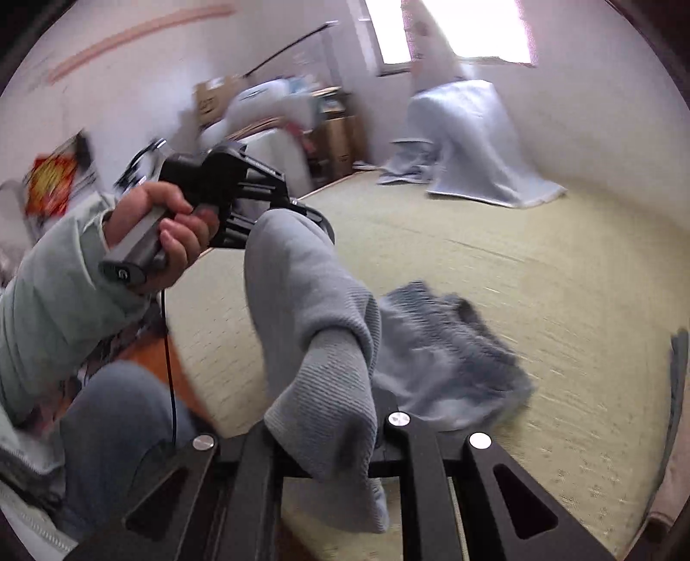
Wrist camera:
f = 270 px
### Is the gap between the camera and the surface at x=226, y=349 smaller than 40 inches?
Yes.

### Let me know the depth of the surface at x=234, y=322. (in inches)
20

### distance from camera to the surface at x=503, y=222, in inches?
24

